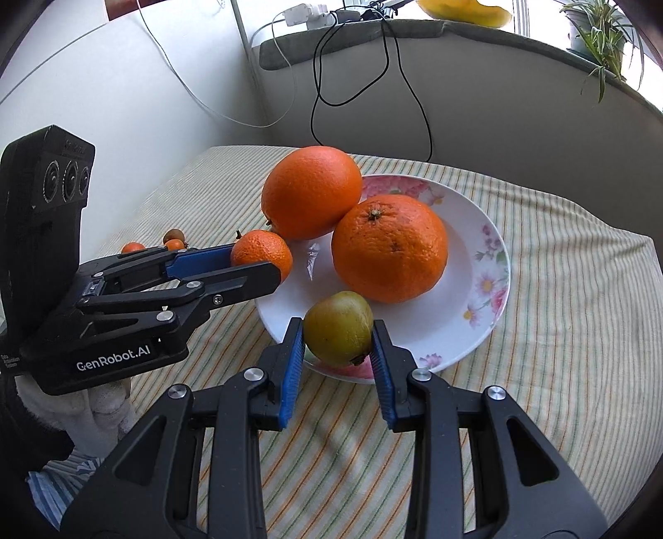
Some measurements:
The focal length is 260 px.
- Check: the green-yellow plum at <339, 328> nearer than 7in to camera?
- yep
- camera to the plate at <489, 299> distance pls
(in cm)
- 13.0cm
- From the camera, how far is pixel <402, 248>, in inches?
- 5.0in
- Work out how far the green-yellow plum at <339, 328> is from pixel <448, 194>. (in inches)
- 6.0in
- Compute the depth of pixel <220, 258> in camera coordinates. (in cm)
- 15.5cm
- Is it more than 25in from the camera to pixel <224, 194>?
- nope
